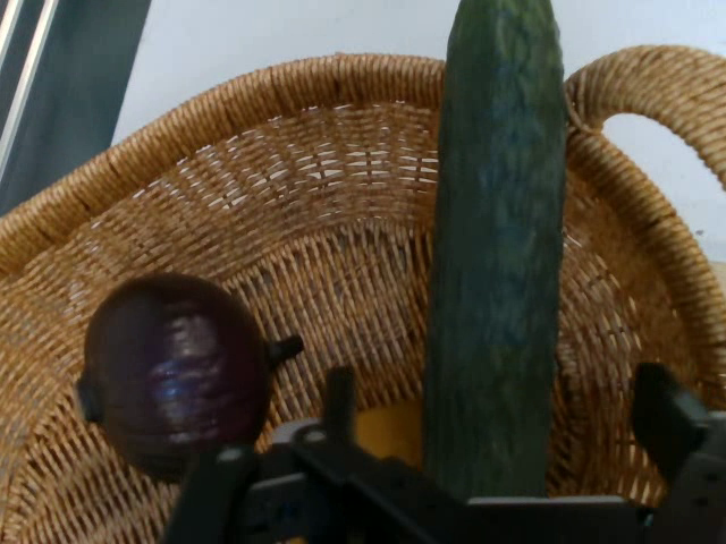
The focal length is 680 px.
If you measured from the camera, how much farther would the point at (43,365) be than the point at (587,180) (millimetres)? 90 millimeters
If you measured from the camera, how much farther would the point at (418,19) be than the point at (559,461) (millimetres)? 77 millimeters
If you measured from the camera, how much farther would the point at (125,495) be than the point at (593,252) (millimetres)? 46 millimeters
